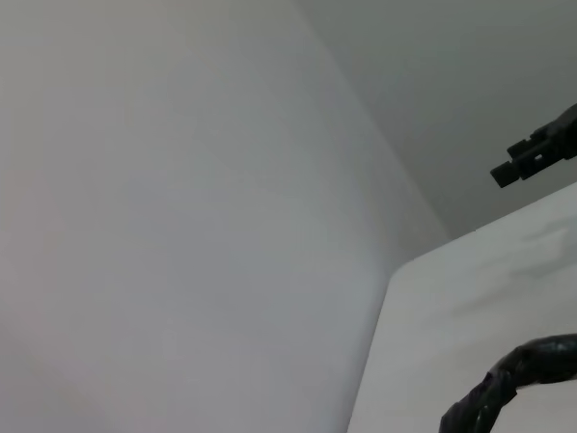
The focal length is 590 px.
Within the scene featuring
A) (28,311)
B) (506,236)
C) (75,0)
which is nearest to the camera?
(28,311)

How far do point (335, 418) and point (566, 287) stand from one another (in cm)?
24.3

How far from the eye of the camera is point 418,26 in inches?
32.45

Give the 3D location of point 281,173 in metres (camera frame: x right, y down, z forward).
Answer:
(-0.008, -0.049, 0.657)

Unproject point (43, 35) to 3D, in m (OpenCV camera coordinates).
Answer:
(-0.183, -0.136, 0.443)

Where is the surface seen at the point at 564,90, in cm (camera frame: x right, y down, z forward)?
(37.3, -17.1, 80.6)

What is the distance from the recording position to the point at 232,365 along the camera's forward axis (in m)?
0.470

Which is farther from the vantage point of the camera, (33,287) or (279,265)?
(279,265)

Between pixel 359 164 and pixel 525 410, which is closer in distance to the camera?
pixel 525 410

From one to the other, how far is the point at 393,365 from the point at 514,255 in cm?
18.1

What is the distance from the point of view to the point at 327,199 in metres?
0.725

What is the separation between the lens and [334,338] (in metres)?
0.613

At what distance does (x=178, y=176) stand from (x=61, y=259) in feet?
0.507

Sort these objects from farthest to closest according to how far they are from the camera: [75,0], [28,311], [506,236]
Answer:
[506,236]
[75,0]
[28,311]

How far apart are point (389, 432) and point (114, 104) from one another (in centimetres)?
36.4

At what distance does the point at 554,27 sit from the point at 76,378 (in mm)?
719

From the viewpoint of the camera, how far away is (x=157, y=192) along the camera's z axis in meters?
0.477

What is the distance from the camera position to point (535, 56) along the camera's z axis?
79.7cm

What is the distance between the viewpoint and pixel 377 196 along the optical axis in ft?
2.793

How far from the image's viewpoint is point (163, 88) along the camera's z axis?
1.774ft

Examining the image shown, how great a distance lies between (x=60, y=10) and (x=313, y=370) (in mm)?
383

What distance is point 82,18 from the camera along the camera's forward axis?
19.16 inches

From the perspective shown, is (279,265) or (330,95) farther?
(330,95)
